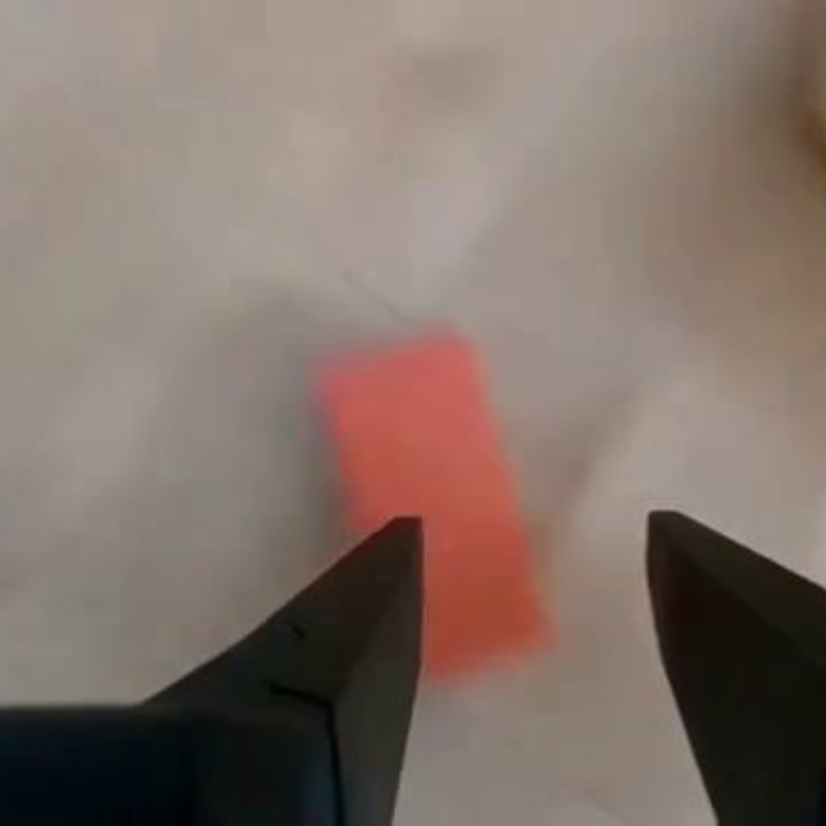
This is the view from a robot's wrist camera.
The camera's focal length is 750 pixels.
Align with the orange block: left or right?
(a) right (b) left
(b) left
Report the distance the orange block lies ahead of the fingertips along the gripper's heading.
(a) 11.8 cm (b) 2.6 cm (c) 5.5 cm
(b) 2.6 cm
